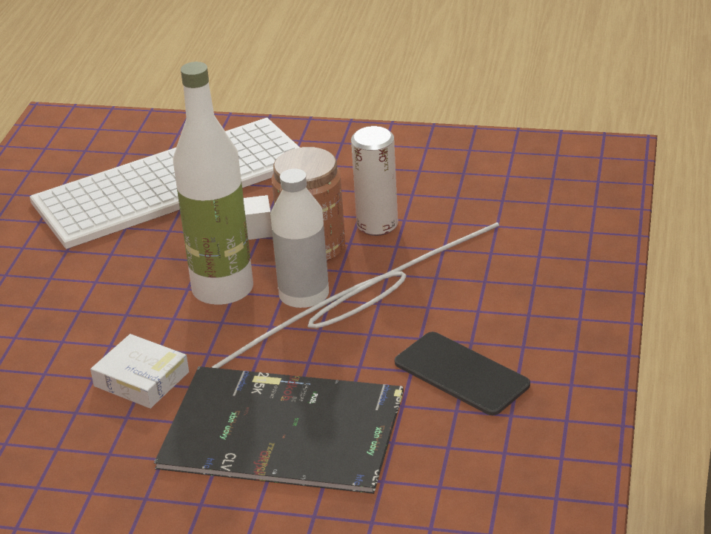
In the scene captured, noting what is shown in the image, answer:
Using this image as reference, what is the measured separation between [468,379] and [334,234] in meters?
0.294

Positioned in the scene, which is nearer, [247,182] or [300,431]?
[300,431]

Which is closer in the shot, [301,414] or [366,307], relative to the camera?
[301,414]

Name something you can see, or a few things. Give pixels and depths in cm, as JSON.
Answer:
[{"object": "bottle", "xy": [299, 243], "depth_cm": 178.7}, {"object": "keyboard", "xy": [147, 188], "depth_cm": 204.5}]

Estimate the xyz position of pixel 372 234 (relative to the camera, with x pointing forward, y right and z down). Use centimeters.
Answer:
(195.0, 2.2, -4.1)

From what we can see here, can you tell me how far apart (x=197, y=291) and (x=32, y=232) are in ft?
0.926

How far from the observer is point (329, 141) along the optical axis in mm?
2150

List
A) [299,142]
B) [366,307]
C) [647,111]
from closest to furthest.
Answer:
[366,307] → [299,142] → [647,111]

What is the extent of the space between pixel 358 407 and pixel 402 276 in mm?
250

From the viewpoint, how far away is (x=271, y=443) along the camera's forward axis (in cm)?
163.4

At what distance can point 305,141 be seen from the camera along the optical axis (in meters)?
2.154

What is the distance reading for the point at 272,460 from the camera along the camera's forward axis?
1.612m

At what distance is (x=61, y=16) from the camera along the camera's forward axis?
13.500 ft

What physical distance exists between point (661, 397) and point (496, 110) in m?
1.057

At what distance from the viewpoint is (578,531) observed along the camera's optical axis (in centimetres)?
151.9

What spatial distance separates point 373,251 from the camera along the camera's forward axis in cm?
192.8

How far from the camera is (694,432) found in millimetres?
2659

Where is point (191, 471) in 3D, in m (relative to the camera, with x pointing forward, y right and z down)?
(1.618, -0.173, 0.215)
